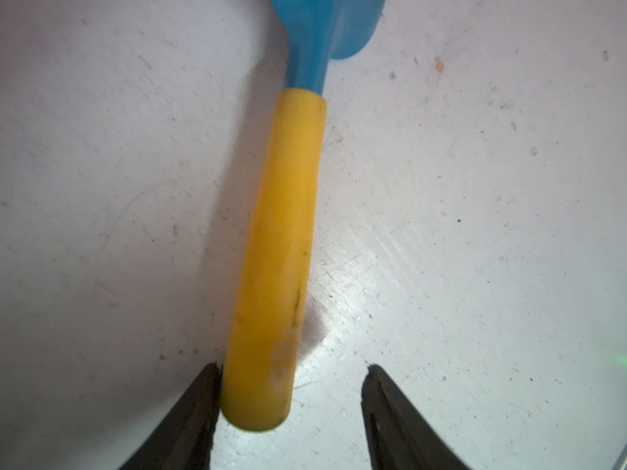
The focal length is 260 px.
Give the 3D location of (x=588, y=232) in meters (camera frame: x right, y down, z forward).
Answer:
(0.168, -0.002, 0.178)

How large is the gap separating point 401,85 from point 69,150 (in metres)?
0.122

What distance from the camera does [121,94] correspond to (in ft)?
0.247

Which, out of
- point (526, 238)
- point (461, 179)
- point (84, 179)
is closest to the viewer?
point (84, 179)

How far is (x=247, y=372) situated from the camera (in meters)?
0.079

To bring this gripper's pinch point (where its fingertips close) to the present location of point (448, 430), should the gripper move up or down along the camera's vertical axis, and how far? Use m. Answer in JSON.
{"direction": "down", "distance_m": 0.050}

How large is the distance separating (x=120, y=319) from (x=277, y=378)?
5.6 centimetres

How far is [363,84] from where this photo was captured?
0.348 ft

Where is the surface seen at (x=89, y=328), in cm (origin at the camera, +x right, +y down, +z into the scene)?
(-7.3, 2.9, 8.0)

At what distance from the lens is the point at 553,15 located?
0.144 meters

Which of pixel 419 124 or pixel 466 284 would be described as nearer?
pixel 419 124

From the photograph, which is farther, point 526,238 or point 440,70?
point 526,238

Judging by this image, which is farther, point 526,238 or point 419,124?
point 526,238

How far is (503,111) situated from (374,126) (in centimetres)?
7.6

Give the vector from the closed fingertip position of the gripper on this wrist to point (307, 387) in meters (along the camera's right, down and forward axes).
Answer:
(0.005, 0.013, 0.019)

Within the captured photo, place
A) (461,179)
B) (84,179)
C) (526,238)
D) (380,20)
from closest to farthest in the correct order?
(84,179) → (380,20) → (461,179) → (526,238)

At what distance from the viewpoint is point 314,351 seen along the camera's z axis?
0.374 ft

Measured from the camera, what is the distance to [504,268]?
0.500 feet

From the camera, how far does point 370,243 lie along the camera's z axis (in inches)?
4.61

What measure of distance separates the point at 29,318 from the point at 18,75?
6.7 cm

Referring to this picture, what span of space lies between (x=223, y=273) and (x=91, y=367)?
0.051m

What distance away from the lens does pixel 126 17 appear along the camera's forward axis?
0.074 meters

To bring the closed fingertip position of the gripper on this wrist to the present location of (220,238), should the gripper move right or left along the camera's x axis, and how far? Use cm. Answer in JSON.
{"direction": "left", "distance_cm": 2.5}

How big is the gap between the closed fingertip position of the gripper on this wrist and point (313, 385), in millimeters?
25

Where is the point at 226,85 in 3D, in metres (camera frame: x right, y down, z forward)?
(-0.030, -0.048, 0.087)

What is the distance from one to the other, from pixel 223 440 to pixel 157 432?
0.173ft

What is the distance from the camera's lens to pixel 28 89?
2.63 inches
